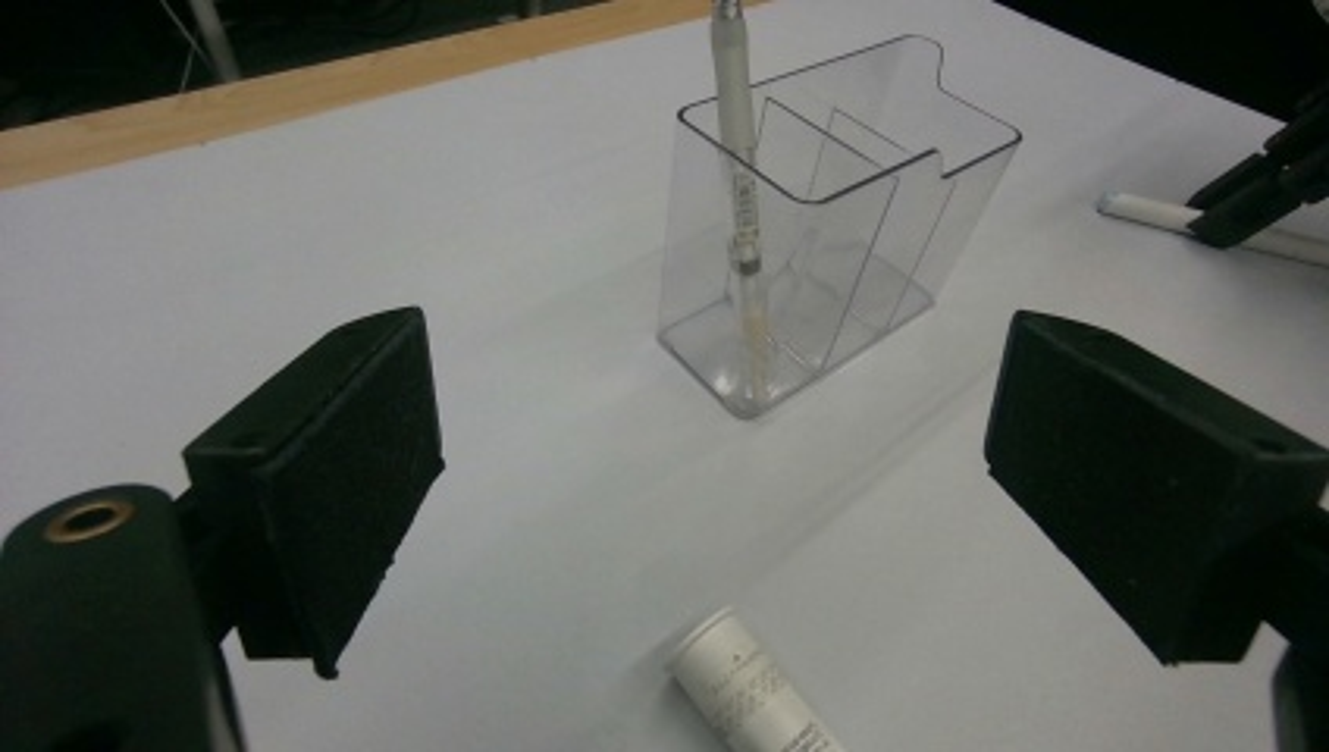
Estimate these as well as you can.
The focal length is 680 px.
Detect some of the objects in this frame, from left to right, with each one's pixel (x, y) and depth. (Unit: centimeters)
- white cylindrical tube: [725, 672]; 18.3 cm
- clear pen: [741, 136]; 22.4 cm
- clear plastic pen holder: [872, 180]; 20.2 cm

